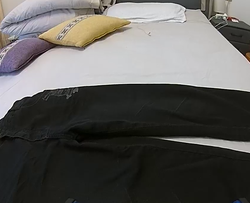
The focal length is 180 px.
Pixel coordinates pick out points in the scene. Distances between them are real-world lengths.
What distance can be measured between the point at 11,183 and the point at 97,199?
7.95 inches

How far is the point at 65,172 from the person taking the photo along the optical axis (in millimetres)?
317

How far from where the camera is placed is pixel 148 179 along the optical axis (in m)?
0.288

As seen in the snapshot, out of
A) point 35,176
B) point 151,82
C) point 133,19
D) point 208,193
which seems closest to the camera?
point 208,193

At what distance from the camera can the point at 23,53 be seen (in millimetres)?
919

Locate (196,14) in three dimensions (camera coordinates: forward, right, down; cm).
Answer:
(160.4, 65.6, -91.4)

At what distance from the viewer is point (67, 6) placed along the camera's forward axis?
4.511ft

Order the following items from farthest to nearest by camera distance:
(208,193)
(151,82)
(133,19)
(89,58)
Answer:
(133,19) > (89,58) > (151,82) > (208,193)

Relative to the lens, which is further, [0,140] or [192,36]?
[192,36]

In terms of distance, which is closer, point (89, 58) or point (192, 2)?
point (89, 58)

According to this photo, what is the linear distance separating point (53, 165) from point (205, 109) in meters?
0.367

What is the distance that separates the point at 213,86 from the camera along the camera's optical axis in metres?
0.547

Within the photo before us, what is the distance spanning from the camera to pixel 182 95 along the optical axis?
1.516ft

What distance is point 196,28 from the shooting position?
48.52 inches

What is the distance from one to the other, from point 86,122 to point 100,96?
0.365 ft

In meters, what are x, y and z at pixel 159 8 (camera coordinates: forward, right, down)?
(1.568, 0.280, -0.906)

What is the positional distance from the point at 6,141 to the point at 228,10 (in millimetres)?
2495

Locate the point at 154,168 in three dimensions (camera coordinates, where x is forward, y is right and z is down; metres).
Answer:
(0.304, 0.051, 0.117)

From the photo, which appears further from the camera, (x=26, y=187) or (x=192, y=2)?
(x=192, y=2)

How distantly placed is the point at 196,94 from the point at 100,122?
25.5cm

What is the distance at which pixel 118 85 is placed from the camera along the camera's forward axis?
1.758 feet

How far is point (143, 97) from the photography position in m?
0.469

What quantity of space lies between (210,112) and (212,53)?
513mm
